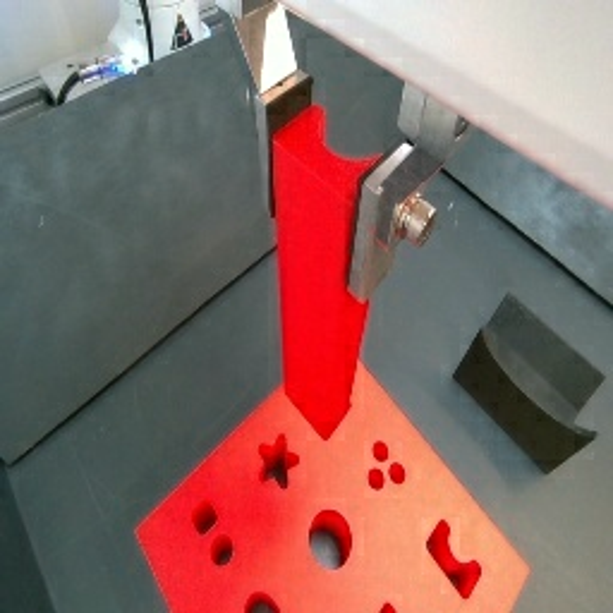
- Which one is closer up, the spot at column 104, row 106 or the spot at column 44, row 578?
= spot at column 44, row 578
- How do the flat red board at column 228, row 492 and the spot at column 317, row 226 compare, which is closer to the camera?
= spot at column 317, row 226
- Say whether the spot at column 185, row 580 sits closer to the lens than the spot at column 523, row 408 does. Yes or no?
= yes
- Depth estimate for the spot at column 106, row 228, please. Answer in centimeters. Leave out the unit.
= 38.2
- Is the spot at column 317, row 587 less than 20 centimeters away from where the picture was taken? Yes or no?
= no
